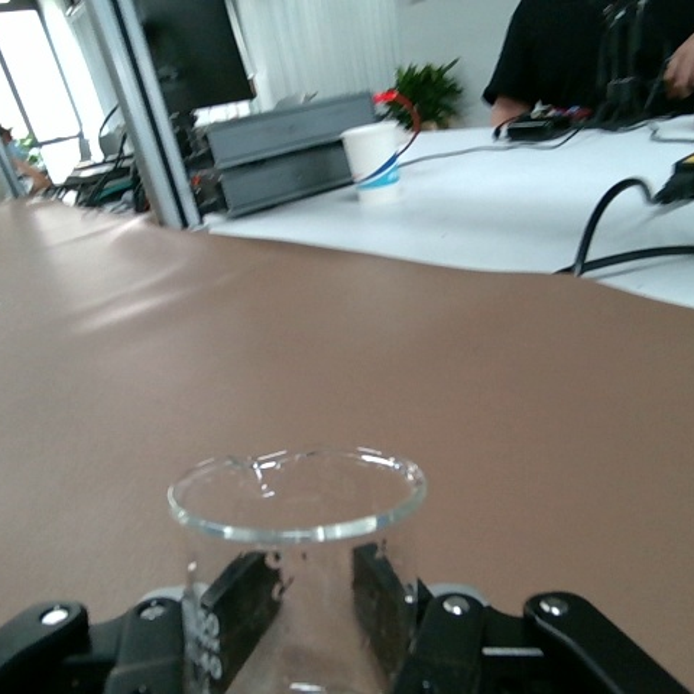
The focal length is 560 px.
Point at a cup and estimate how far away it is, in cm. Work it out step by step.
Pixel: (300, 599)
Endpoints: (187, 571), (415, 571)
Span in the image = 415 - 187 = 228 px
Actual span ≈ 4.7 cm
Distance = focal length * actual span / span in the image = 560 * 4.7 / 228 = 11.5 cm
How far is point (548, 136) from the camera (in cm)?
85.8
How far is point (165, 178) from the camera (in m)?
0.633
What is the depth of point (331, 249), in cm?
49.3
